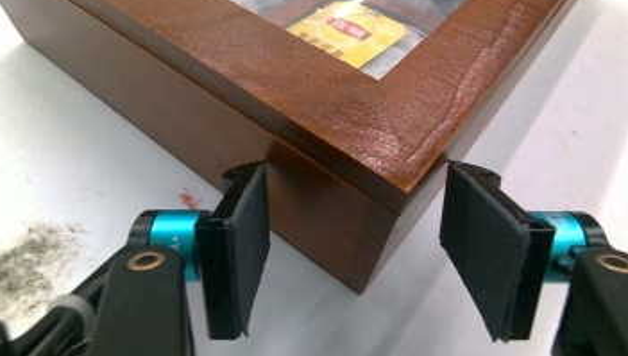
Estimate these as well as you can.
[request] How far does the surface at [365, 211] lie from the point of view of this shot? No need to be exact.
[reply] 9 cm
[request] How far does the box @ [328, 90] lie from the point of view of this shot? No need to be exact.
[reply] 9 cm
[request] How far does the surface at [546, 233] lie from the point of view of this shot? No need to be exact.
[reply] 7 cm
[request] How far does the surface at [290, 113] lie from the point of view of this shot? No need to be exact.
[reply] 9 cm
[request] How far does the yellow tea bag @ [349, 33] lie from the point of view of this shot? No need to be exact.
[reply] 12 cm
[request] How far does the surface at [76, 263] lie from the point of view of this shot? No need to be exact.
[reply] 12 cm
